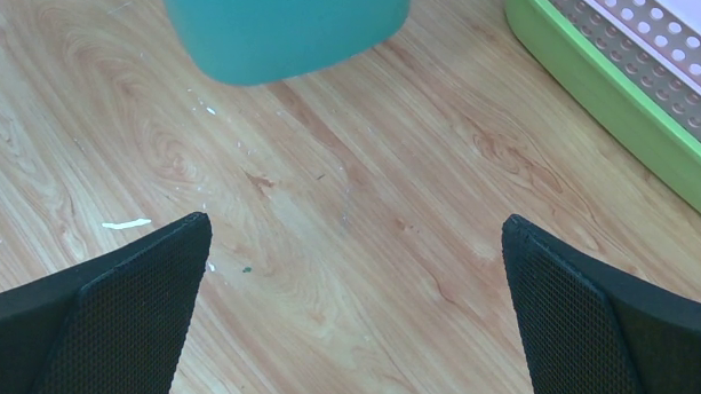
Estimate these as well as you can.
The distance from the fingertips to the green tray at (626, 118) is 30.0 cm.
